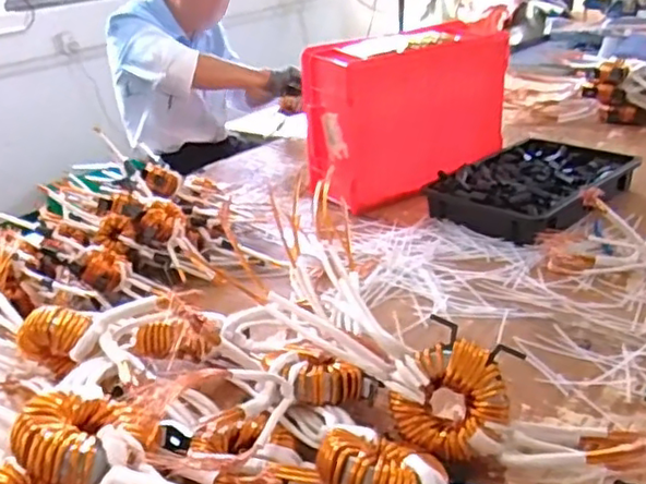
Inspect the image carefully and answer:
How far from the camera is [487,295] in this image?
0.955 metres

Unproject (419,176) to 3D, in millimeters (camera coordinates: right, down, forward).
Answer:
(184, -126, 1280)

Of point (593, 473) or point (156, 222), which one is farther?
point (156, 222)

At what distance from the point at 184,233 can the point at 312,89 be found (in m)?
0.374

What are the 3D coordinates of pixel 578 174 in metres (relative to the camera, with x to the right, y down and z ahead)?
(0.464, -0.122, 1.220)

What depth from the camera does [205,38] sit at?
1817mm

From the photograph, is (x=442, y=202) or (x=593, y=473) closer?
(x=593, y=473)

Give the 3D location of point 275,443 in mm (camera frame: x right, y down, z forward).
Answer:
(-48, 202, 676)

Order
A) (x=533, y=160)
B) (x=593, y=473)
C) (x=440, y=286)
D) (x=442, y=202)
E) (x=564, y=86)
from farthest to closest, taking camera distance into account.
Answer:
(x=564, y=86) > (x=533, y=160) > (x=442, y=202) > (x=440, y=286) > (x=593, y=473)

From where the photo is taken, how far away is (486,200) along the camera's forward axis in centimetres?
111.5

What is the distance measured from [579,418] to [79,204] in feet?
2.848

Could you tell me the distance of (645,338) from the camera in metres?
0.839

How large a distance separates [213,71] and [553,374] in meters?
1.082

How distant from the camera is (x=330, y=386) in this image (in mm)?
706

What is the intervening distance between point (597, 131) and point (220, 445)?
1282 mm

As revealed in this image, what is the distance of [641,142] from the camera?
4.944 feet

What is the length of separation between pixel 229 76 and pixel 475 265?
32.40 inches

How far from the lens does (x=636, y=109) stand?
62.72 inches

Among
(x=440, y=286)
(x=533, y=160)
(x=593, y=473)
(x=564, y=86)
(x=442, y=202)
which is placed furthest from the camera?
(x=564, y=86)

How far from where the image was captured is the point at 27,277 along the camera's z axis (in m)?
1.028

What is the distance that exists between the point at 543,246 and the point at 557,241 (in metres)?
0.021

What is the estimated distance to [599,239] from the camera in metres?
1.048

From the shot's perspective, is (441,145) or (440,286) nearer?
(440,286)
